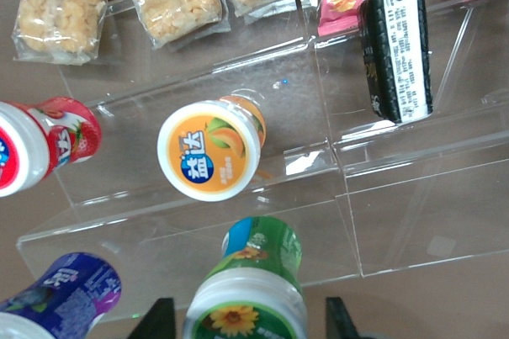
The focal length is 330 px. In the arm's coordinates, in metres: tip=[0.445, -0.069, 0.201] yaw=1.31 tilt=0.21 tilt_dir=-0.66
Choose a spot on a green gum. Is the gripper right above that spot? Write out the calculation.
Green gum: at (249, 322)
Going straight down, the gripper lands at: (252, 306)
Gap right in the image ≈ 0.002 m
Gap up in the image ≈ 0.007 m (measured parallel to the ground, though from here the point appears below the landing spot)
Image right, in the arm's axes = (cos(yaw), sin(yaw)) = (cos(1.31), sin(1.31)) = (0.258, 0.966)
Image up, in the arm's axes = (-sin(yaw), cos(yaw)) = (-0.966, 0.258)
Move = gap right · image right + gap up · image up = 0.002 · (0.258, 0.966) + 0.007 · (-0.966, 0.258) = (-0.006, 0.004) m
Target = tip + move = (0.445, -0.069) + (-0.006, 0.004) = (0.439, -0.065) m
Distance to move = √((-0.006)² + 0.004²) = 0.007 m
Lined up (within 0.02 m)? 0.007 < 0.02, so yes
